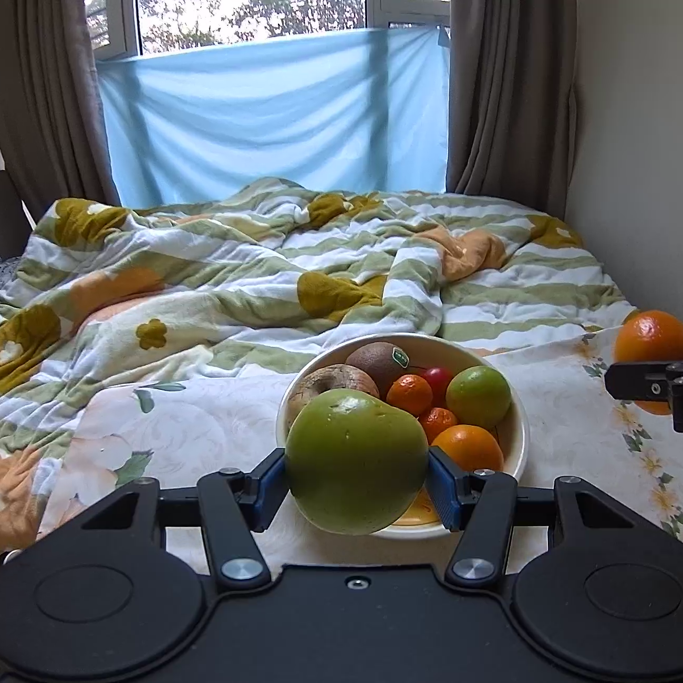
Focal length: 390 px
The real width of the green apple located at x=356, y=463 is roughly 1.8 inches.
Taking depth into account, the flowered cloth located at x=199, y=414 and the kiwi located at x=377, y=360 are 6.8 inches apart.
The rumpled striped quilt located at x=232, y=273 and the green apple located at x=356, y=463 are 30.6 inches apart.
